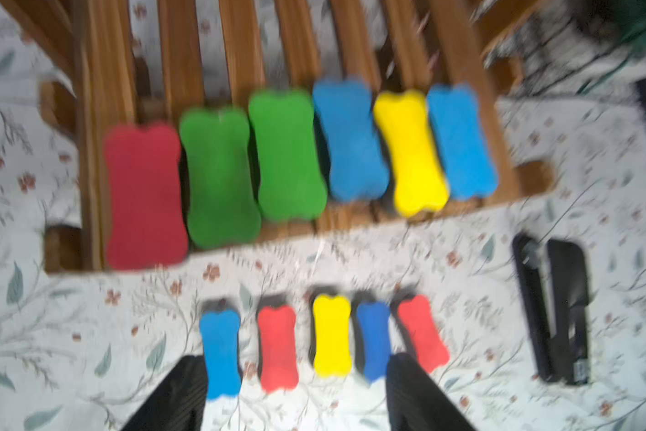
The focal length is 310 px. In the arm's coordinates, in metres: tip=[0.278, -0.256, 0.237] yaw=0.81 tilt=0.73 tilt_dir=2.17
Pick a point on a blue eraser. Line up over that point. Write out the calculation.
Blue eraser: at (342, 100)
Going straight down, the gripper lands at: (251, 304)
Offset right in the image ≈ 0.040 m
Offset up in the image ≈ 0.119 m
Image right, in the arm's axes = (cos(yaw), sin(yaw)) = (cos(0.81), sin(0.81)) = (0.689, 0.724)
Image up, in the arm's axes = (-sin(yaw), cos(yaw)) = (-0.724, 0.689)
Move = offset right · image right + offset up · image up = 0.040 · (0.689, 0.724) + 0.119 · (-0.724, 0.689) = (-0.059, 0.111) m
Goal = tip + move = (0.278, -0.256) + (-0.059, 0.111) = (0.219, -0.145) m
Distance to move = √((-0.059)² + 0.111²) = 0.126 m
Already lined up (within 0.02 m)? 0.126 ≥ 0.02, so no
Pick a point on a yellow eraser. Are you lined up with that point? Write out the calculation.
Yellow eraser: at (399, 110)
Going straight down, the gripper lands at: (251, 304)
Offset right in the image ≈ 0.076 m
Offset up in the image ≈ 0.117 m
Image right, in the arm's axes = (cos(yaw), sin(yaw)) = (cos(0.81), sin(0.81)) = (0.689, 0.724)
Image up, in the arm's axes = (-sin(yaw), cos(yaw)) = (-0.724, 0.689)
Move = offset right · image right + offset up · image up = 0.076 · (0.689, 0.724) + 0.117 · (-0.724, 0.689) = (-0.032, 0.136) m
Goal = tip + move = (0.278, -0.256) + (-0.032, 0.136) = (0.246, -0.120) m
Distance to move = √((-0.032)² + 0.136²) = 0.140 m
Lined up (within 0.02 m)? 0.140 ≥ 0.02, so no
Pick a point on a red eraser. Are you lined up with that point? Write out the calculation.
Red eraser: at (141, 152)
Going straight down, the gripper lands at: (251, 304)
Offset right in the image ≈ -0.067 m
Offset up in the image ≈ 0.084 m
Image right, in the arm's axes = (cos(yaw), sin(yaw)) = (cos(0.81), sin(0.81)) = (0.689, 0.724)
Image up, in the arm's axes = (-sin(yaw), cos(yaw)) = (-0.724, 0.689)
Move = offset right · image right + offset up · image up = -0.067 · (0.689, 0.724) + 0.084 · (-0.724, 0.689) = (-0.107, 0.009) m
Goal = tip + move = (0.278, -0.256) + (-0.107, 0.009) = (0.171, -0.247) m
Distance to move = √((-0.107)² + 0.009²) = 0.107 m
Lined up (within 0.02 m)? 0.107 ≥ 0.02, so no
